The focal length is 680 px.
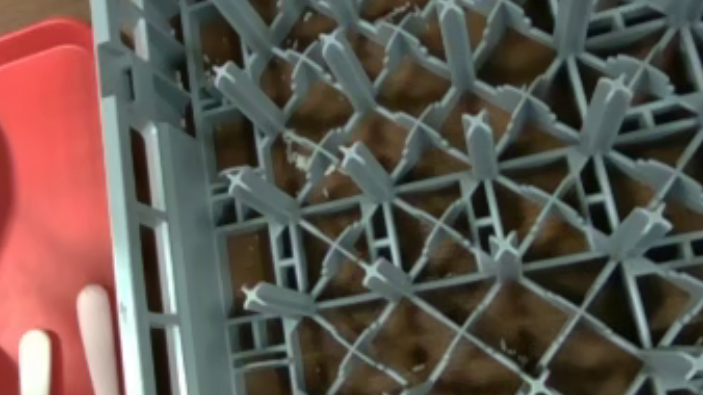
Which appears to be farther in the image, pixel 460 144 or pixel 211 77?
pixel 211 77

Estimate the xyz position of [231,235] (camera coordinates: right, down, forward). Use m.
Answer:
(-0.070, 0.022, 0.387)

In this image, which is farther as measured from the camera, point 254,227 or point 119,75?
point 254,227

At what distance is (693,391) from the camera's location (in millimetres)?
312

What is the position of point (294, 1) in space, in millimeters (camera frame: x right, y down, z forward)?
(-34, -114, 394)

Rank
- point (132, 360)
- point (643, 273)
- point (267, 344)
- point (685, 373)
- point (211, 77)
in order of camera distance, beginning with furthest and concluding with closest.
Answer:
point (211, 77) → point (267, 344) → point (643, 273) → point (132, 360) → point (685, 373)

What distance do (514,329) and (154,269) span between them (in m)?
0.181

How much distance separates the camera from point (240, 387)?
36.0 cm

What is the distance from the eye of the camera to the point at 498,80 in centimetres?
36.8

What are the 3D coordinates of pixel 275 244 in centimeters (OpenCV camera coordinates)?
(-4.2, 2.6, 36.6)

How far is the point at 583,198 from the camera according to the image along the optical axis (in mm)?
337

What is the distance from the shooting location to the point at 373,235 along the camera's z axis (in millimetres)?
357

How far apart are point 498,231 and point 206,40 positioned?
214 mm

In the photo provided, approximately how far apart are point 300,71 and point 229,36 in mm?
71

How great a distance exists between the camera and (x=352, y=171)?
0.980 feet

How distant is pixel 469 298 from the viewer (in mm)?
346

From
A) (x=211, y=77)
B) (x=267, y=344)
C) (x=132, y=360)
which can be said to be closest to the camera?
(x=132, y=360)

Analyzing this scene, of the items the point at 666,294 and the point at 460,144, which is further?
the point at 460,144

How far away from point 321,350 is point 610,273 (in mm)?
147

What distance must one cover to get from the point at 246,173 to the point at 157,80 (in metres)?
0.103

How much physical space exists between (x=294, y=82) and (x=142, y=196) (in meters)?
0.104

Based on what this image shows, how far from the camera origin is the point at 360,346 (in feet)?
1.140

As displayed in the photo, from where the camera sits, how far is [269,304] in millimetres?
291
